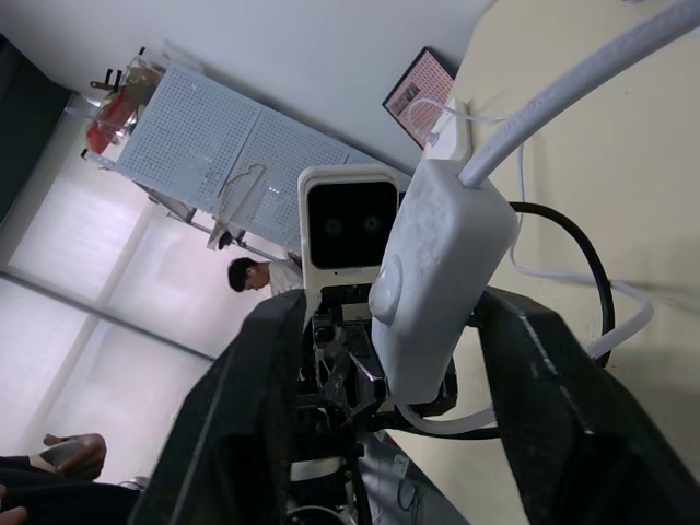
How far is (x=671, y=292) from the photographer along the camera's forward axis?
242 mm

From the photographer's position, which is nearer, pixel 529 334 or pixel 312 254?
pixel 529 334

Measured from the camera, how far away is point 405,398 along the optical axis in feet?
0.35

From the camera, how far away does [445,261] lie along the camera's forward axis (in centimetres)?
7.9

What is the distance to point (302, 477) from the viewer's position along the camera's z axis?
0.28 meters

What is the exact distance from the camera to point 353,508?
0.28m

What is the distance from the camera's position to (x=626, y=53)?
0.07 meters

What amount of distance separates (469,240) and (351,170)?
12.7 cm

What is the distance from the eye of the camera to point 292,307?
0.266 feet

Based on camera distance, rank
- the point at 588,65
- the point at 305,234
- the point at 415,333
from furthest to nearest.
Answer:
the point at 305,234
the point at 415,333
the point at 588,65

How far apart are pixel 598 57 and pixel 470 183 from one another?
0.03m

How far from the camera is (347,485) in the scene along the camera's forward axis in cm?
28.2

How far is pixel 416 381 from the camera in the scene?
102 millimetres

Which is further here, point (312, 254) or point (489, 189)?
point (312, 254)

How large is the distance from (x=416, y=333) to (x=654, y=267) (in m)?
0.24

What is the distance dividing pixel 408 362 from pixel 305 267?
0.12 m

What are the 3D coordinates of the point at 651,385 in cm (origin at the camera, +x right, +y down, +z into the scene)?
(16.9, 6.8, 23.5)

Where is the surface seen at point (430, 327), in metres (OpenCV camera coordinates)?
(0.018, 0.014, 0.090)

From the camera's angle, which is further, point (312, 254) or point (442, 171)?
point (312, 254)

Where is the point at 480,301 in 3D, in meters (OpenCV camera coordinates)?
(0.028, 0.008, 0.089)

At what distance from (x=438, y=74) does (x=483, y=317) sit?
106.7cm

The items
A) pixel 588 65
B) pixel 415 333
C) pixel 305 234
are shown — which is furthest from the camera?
pixel 305 234

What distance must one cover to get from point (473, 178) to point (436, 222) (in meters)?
0.01
